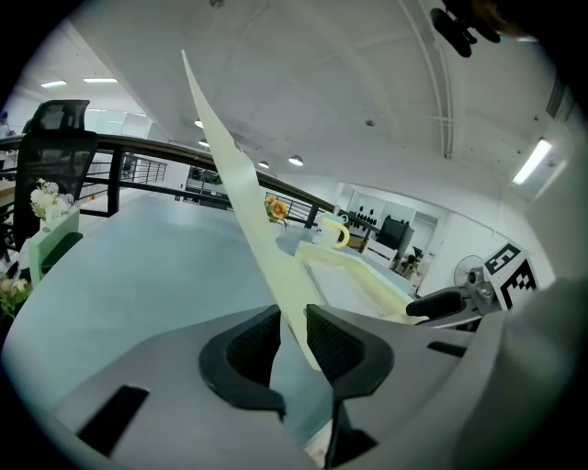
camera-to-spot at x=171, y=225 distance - 0.297 m
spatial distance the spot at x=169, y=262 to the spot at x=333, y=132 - 4.889 m
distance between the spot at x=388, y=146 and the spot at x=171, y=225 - 4.815 m
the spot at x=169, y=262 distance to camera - 0.186 m
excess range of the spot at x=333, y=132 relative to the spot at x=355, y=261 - 3.160 m
